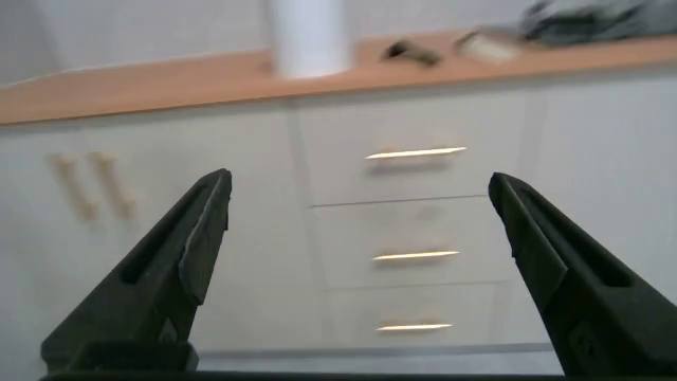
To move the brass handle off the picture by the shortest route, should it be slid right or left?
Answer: left
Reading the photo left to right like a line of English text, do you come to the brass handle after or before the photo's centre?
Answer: before
